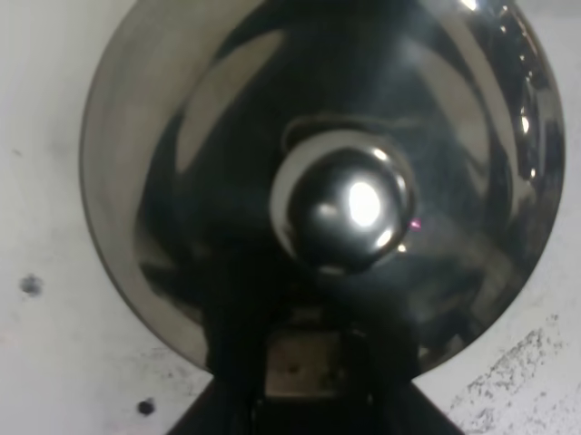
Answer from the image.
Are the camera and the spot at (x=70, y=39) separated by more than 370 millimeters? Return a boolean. False
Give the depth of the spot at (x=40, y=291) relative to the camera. Approx. 266 millimeters.
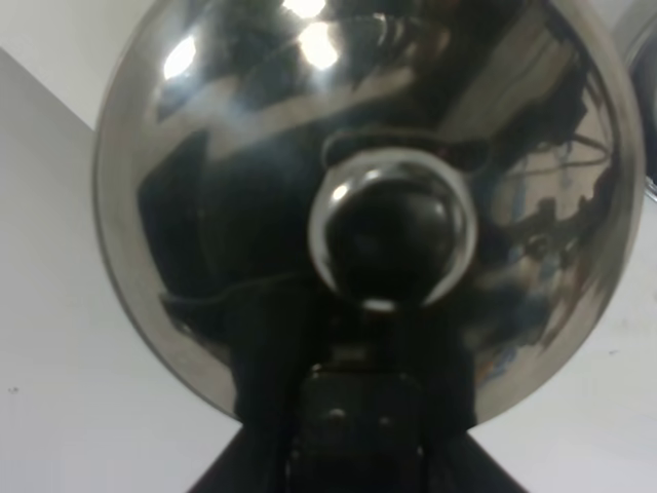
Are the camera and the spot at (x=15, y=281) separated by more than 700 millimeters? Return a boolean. False
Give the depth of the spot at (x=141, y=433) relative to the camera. Approx. 382 millimeters.
